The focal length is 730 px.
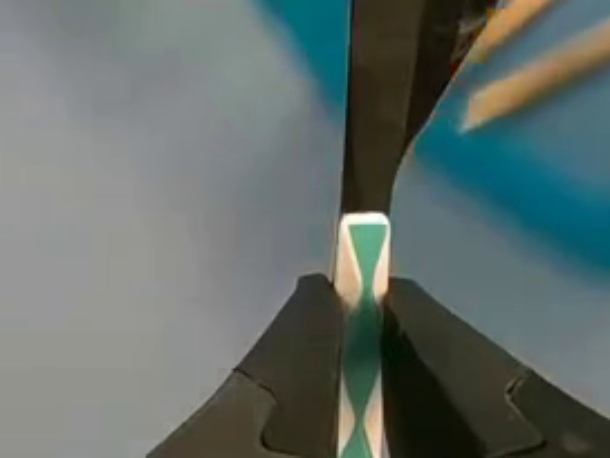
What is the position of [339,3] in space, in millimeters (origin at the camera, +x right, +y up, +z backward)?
(15, 100, -319)

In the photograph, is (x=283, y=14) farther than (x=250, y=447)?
Yes

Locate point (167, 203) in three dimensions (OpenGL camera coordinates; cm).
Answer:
(-6.2, 1.2, -32.5)

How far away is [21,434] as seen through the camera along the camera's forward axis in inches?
11.30

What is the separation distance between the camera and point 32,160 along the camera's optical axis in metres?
0.370

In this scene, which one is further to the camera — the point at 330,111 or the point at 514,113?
the point at 330,111

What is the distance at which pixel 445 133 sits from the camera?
240 mm

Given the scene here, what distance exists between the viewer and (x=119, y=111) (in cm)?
36.9

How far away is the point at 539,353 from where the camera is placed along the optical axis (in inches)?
9.43

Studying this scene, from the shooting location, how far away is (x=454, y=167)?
0.843 ft

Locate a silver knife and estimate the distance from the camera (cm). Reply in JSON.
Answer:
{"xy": [357, 252], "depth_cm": 9.6}

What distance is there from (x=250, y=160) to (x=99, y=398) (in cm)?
11.7

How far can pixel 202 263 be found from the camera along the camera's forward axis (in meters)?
0.302

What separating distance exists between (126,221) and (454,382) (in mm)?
271

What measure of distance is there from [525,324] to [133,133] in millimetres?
208

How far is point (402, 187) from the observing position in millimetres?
290

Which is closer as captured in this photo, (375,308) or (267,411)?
(267,411)

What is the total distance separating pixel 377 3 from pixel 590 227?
5.34 inches
